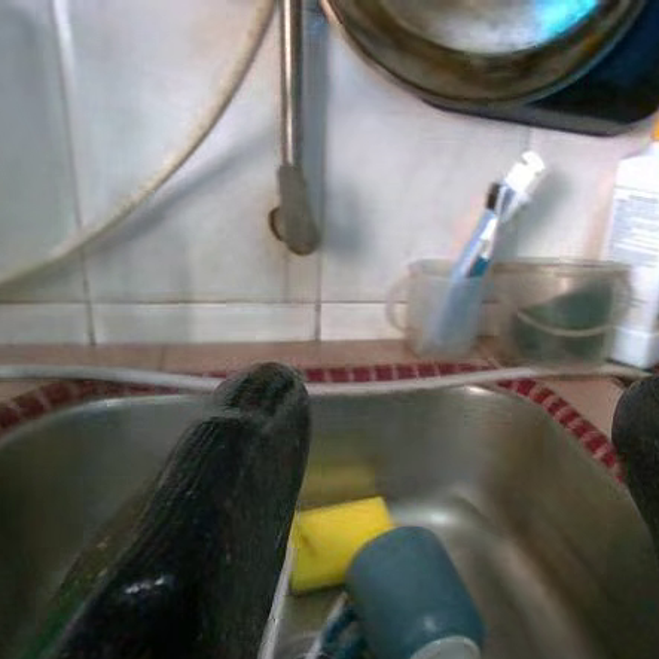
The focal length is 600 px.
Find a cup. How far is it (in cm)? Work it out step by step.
Pixel: (411, 601)
Opposite edges: (367, 641), (467, 591)
Size in pixels = sqrt((467 - 367)^2 + (641 - 591)^2) = 112 px
Real size ≈ 7.5 cm
Distance = focal length * real size / size in pixels = 600 * 7.5 / 112 = 40.2 cm
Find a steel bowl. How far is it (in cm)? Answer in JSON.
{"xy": [461, 52], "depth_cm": 44.2}
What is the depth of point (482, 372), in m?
0.521
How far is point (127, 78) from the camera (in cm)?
44.2
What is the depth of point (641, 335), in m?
0.559
